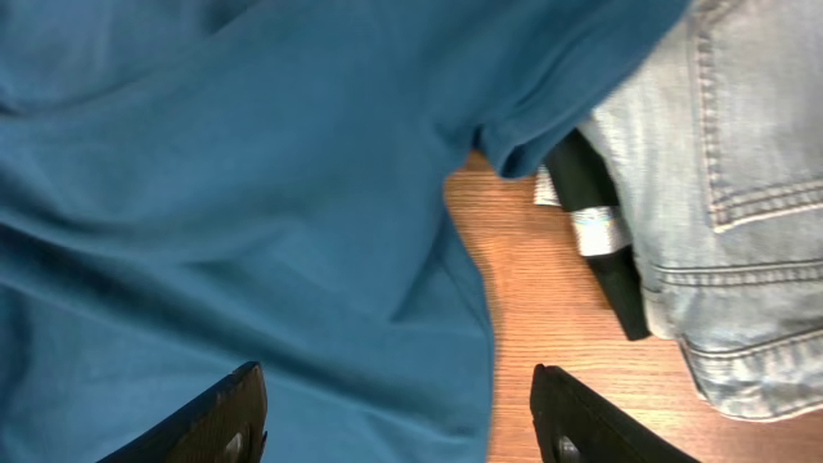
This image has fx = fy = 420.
In gripper-forward terms, how far away is the short sleeve at (587, 39) from the tips?
137 mm
Does the blue T-shirt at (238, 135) lie closer than 300 mm to the tips of the claw? Reply YES or NO.
YES
How far must the arm move sideways so the gripper is aligned with the short sleeve at (587, 39)?
Right 81 mm
up or down, end-effector frame, gripper line to the short sleeve at (587, 39), how far
Up 72 mm
